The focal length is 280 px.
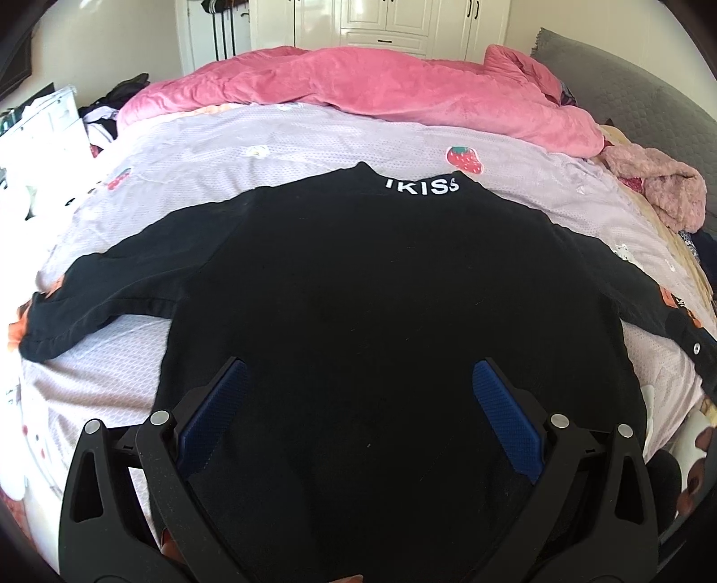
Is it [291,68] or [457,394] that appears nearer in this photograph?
[457,394]

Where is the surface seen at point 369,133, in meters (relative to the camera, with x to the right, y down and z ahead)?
(0.019, -0.248, 0.403)

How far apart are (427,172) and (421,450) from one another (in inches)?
12.97

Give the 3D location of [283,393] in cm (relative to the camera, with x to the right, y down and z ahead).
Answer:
(-4.6, 6.6, 15.5)

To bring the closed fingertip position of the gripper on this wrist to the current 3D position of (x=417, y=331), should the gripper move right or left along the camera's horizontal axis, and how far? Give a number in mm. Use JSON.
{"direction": "right", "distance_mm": 43}

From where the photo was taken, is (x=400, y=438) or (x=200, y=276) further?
(x=200, y=276)

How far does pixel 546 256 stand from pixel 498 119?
349 millimetres

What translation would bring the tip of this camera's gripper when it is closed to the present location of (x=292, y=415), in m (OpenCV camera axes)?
(-0.039, 0.042, 0.017)

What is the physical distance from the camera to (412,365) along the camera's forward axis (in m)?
0.18

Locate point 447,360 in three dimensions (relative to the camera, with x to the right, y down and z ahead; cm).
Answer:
(6.2, 5.2, 18.1)

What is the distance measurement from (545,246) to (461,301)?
0.15 meters

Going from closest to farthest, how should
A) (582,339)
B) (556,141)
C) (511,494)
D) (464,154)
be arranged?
1. (511,494)
2. (582,339)
3. (464,154)
4. (556,141)

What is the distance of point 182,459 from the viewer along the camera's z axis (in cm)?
5.5

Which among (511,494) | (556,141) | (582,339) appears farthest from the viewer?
(556,141)

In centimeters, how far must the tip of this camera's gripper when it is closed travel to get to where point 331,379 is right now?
4.6

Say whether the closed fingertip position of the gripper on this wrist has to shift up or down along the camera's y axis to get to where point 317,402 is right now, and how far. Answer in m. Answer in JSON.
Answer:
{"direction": "down", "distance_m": 0.036}

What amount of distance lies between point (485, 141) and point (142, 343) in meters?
0.58

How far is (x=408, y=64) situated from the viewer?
426 millimetres

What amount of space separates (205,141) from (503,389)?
513 mm

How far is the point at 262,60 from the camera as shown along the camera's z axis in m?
0.60

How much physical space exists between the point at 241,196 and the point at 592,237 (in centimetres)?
47.3

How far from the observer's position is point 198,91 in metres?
0.53

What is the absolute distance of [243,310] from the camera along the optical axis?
18.5 centimetres

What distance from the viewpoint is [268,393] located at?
0.502 ft

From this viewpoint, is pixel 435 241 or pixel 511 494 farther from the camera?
pixel 435 241

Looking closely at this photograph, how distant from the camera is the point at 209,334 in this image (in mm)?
169

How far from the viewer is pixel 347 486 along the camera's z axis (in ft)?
0.41
